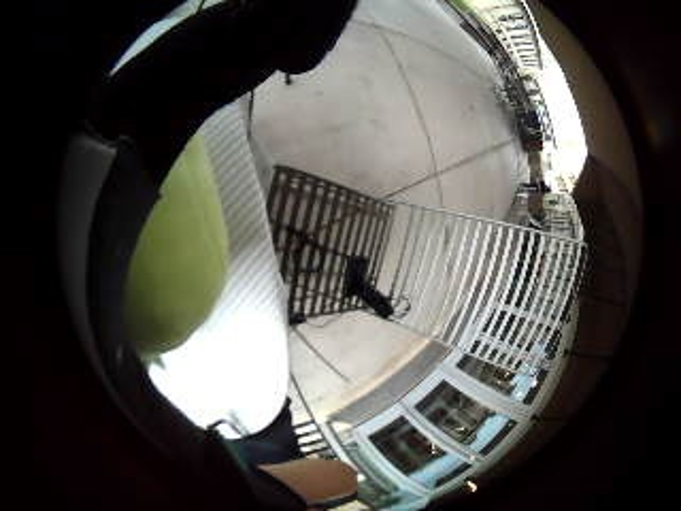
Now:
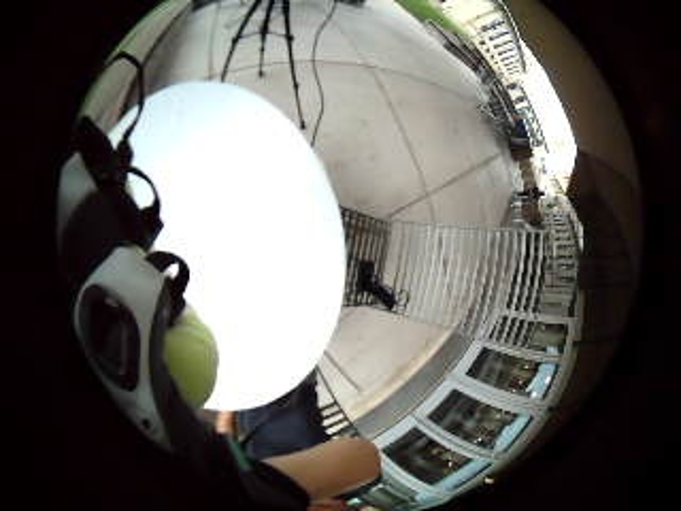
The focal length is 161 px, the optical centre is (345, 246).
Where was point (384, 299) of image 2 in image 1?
[379, 301]
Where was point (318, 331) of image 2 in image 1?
[255, 403]
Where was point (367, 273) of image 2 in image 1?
[359, 266]
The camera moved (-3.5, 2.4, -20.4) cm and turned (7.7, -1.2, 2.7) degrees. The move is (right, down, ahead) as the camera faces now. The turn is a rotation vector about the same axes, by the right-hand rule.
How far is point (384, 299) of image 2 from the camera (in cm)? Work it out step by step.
In image 1: (379, 301)
Lens distortion: small
With the camera's turn undone = (379, 301) rotated by (-7.7, 1.2, -2.7) degrees = (388, 325)
Parallax in y = 325 − 299 = 26 px
Pixels from centre = 325 − 246 = 79 px
Depth = (focal length × move down − pixels from centre × move ahead) ÷ parallax = (161 × 2.4 − 79 × (-20.4)) ÷ 26 = (386.4 − (-1611.6)) ÷ 26 = 1998 ÷ 26 = 76.8 cm
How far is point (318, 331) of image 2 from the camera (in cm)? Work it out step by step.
In image 1: (255, 403)
Lens distortion: too large to triangulate
Depth ≈ 29.3 cm
